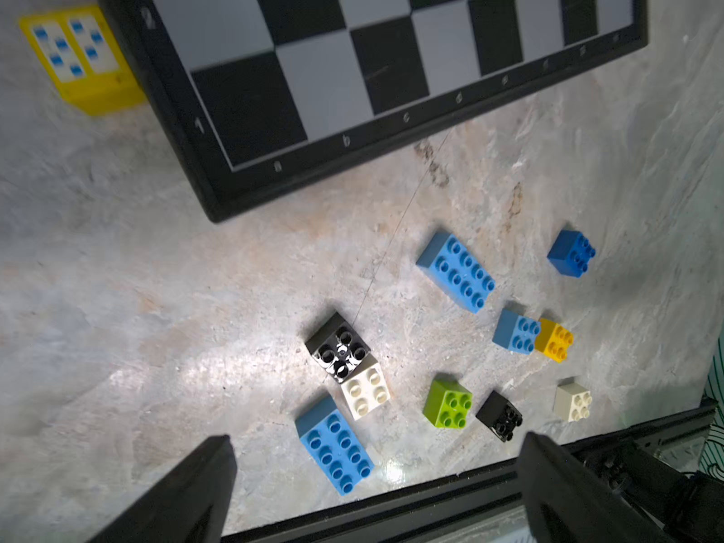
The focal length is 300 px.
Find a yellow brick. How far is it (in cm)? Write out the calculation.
Location: (554, 340)
Endpoints: (545, 354), (559, 324)
Span in the image = √((559 − 545)² + (354 − 324)²) = 33 px
Actual span ≈ 3.1 cm
Depth = focal length × actual span / span in the image = 300 × 3.1 / 33 = 28.2 cm
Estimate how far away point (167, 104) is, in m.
0.13
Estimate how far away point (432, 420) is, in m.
0.26
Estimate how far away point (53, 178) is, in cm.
14.9
